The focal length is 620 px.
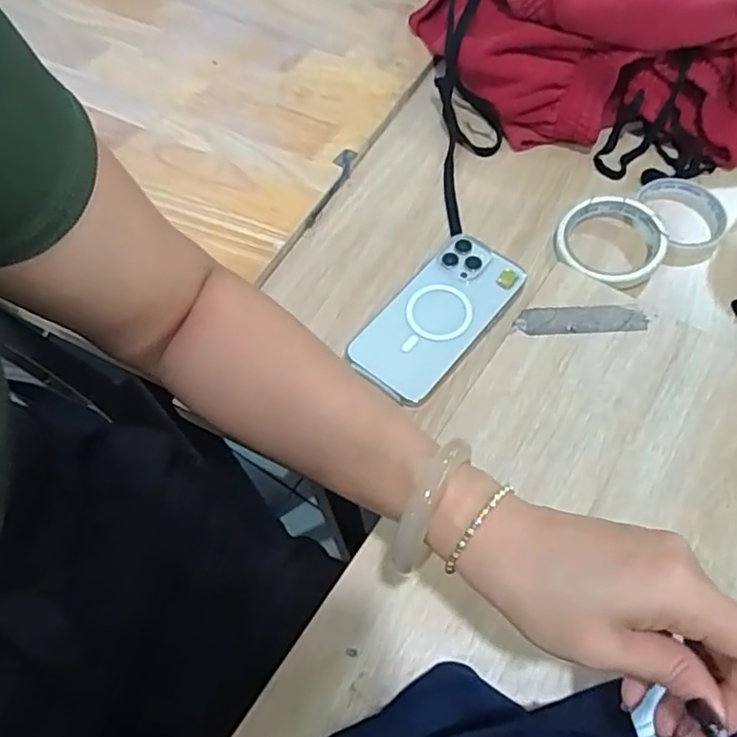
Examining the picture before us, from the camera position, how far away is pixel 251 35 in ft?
2.295

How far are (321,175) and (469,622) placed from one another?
422mm

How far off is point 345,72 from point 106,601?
1.799 feet

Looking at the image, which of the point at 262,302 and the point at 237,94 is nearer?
the point at 262,302

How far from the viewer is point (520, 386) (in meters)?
0.442

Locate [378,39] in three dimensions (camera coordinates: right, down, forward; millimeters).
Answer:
(15, -366, 690)

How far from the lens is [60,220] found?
0.260 m

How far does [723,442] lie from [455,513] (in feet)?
0.836

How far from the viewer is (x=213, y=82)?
667 millimetres

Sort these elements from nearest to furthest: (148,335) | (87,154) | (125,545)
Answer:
(87,154) < (148,335) < (125,545)

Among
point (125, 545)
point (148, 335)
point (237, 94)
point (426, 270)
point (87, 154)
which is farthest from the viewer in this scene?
point (237, 94)

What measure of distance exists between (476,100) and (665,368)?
35.1 cm

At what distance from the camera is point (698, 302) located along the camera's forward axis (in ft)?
1.715

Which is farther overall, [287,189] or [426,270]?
[287,189]

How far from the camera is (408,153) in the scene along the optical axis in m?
0.622

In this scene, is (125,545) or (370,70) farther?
(370,70)

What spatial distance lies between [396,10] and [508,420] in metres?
0.550

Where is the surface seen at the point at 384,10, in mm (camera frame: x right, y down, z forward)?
(23, -422, 731)

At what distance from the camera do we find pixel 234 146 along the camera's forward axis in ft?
2.034

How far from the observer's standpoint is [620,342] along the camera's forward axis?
457 millimetres

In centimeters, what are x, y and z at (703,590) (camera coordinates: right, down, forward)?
(13.0, 8.5, 22.9)

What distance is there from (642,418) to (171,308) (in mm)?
315

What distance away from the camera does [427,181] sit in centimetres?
60.8
